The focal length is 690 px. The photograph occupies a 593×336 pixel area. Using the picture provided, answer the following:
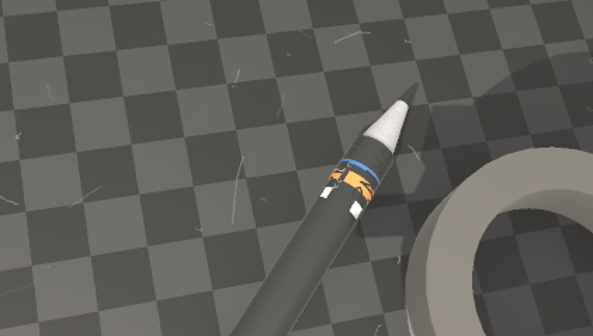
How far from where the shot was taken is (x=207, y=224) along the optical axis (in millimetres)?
254

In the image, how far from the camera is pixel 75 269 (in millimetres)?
241

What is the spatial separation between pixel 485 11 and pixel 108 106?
16.5cm

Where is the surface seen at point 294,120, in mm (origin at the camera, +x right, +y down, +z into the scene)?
(-1, -19, 274)

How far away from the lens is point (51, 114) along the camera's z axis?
26.0cm

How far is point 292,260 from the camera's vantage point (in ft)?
0.78

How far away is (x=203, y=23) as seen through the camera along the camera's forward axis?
283 millimetres

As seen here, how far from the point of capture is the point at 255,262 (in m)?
0.25

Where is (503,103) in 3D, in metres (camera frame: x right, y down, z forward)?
(0.086, -0.027, 0.291)

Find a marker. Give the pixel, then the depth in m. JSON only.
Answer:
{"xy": [308, 253], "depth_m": 0.238}

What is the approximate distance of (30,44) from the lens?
269mm

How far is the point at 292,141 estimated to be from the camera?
0.889 feet
